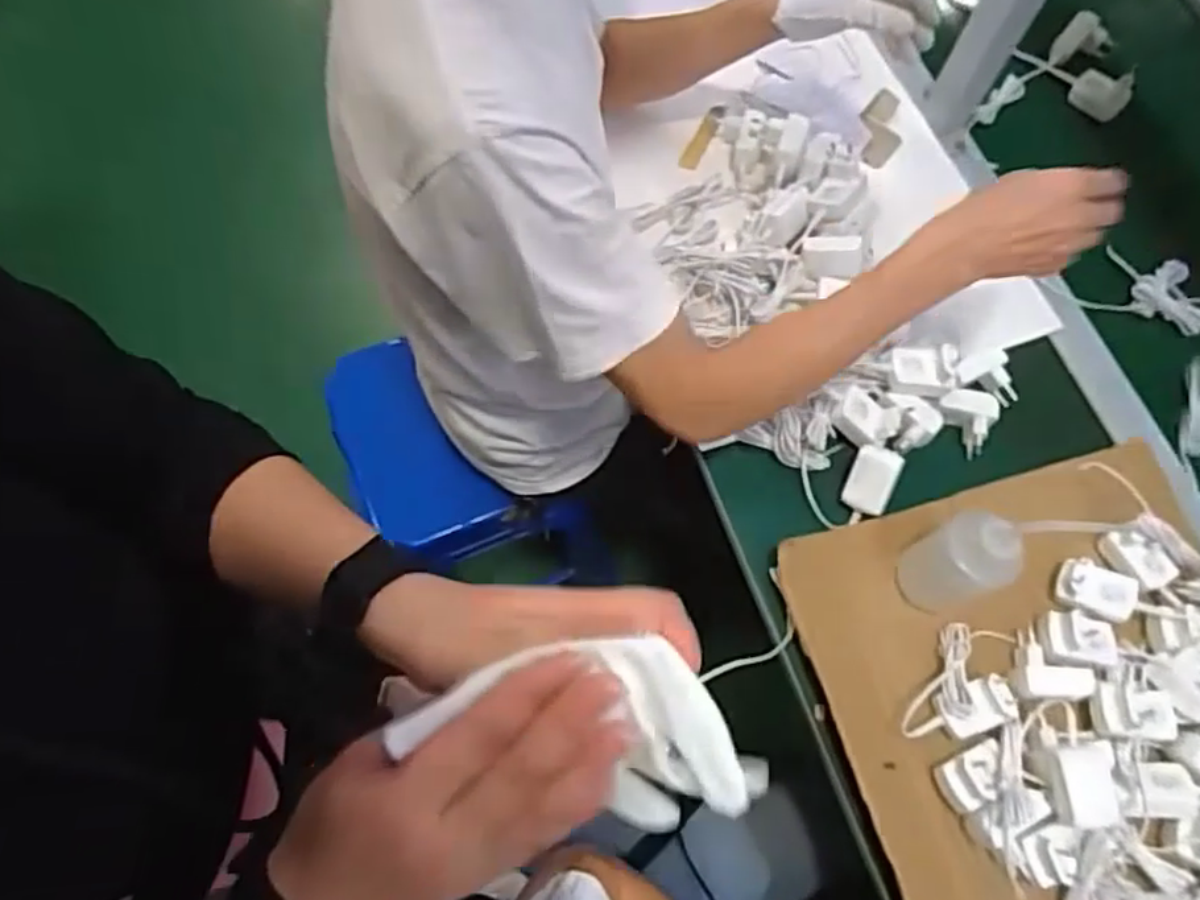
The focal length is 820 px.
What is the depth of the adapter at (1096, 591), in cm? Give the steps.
Endpoints: (1056, 575), (1138, 604)
Physical size: about 7.7 cm
Size in the image = sqrt((1138 - 1056)^2 + (604 - 575)^2) = 87 px
Depth = focal length * physical size / size in the image = 820 * 7.7 / 87 = 72.6 cm
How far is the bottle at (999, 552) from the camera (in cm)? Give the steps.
Endpoints: (897, 582), (1125, 524)
Physical size: about 18.6 cm
Size in the image = sqrt((1125 - 897)^2 + (582 - 524)^2) = 235 px
Depth = focal length * physical size / size in the image = 820 * 18.6 / 235 = 64.9 cm
